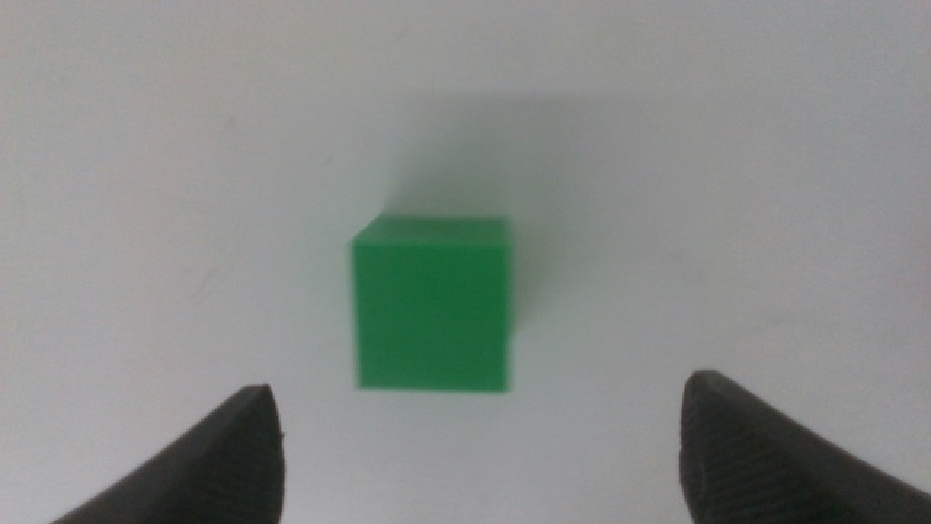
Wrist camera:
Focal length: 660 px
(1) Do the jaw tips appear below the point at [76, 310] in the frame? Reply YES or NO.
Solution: YES.
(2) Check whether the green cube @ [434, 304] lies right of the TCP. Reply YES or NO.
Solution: NO.
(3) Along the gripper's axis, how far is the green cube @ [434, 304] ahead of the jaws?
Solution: It's 8.5 centimeters.
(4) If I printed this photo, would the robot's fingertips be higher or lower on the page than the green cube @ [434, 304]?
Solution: In the photo, the robot's fingertips appear lower than the green cube @ [434, 304].
